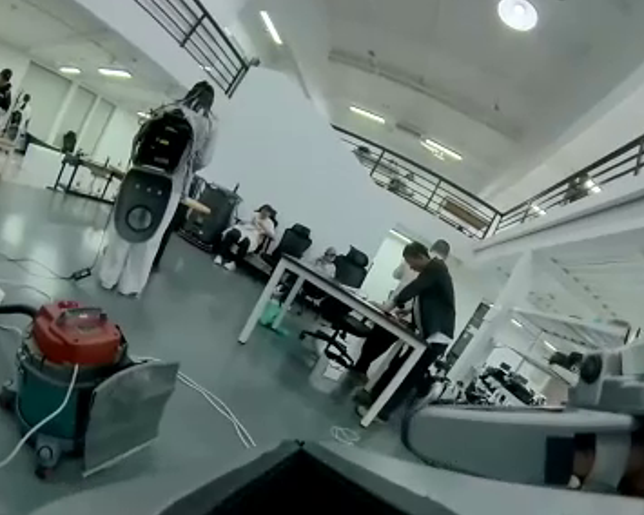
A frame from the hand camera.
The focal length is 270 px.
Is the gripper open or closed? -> Can't tell from this view
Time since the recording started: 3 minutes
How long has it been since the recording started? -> It has been 3 minutes since the recording started.
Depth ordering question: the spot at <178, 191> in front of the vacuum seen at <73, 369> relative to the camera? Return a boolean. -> False
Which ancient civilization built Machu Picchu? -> The Inca
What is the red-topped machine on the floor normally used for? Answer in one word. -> Cleaning
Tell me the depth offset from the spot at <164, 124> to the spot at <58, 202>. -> About 1.19 metres further away.
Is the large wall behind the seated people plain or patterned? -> The wall is plain white with no obvious pattern.
